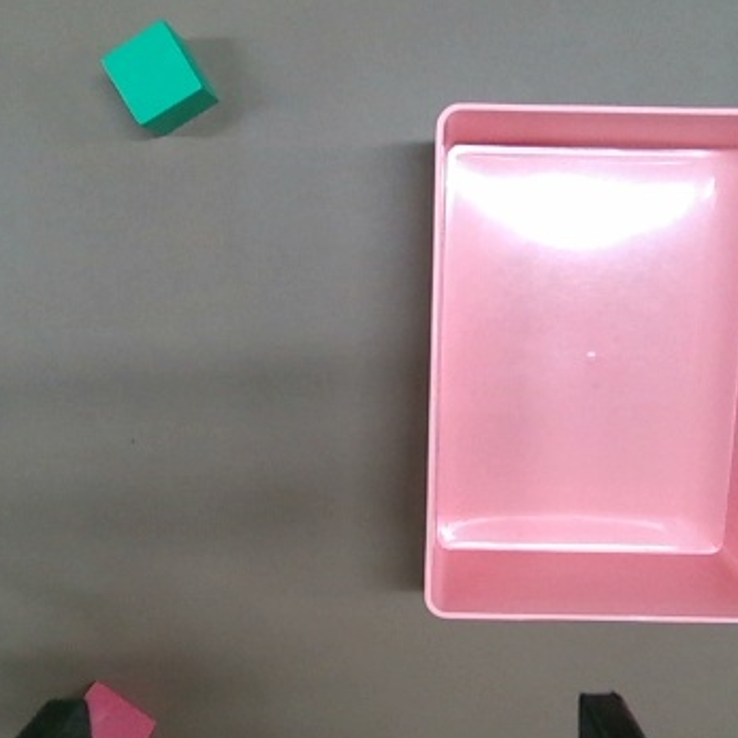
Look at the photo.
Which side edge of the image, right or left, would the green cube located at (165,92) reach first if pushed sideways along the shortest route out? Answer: left
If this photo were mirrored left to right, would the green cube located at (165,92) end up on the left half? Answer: no
